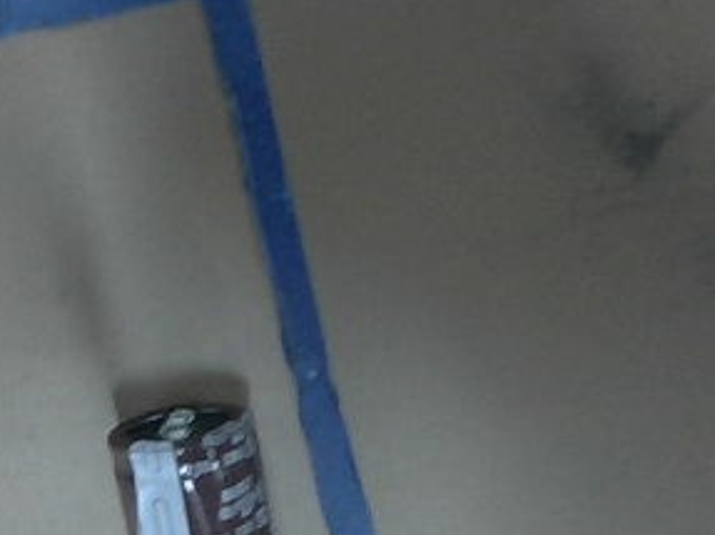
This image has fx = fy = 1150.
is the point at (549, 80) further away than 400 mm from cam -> no
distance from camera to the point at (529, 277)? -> roughly 256 mm
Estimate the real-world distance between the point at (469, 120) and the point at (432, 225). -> roughly 23 mm
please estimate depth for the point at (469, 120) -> roughly 250 mm
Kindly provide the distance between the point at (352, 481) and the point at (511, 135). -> roughly 84 mm
